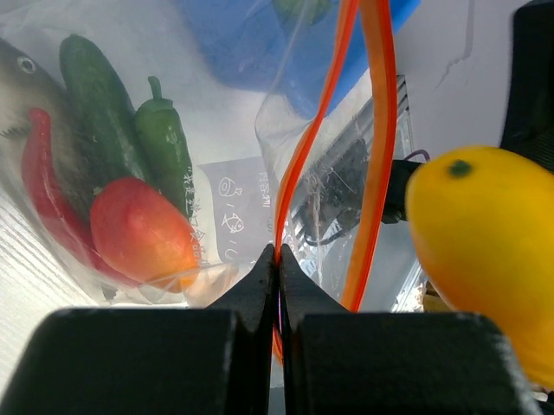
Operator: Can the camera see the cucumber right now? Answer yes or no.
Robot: yes
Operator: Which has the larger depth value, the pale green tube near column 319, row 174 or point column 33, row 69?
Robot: no pale green tube visible
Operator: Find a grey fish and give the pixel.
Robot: column 16, row 95
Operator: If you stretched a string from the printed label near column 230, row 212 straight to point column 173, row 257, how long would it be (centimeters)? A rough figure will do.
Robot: 11
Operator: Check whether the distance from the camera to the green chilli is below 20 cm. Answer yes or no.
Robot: no
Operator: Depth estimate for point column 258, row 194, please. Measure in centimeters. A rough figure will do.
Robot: 41
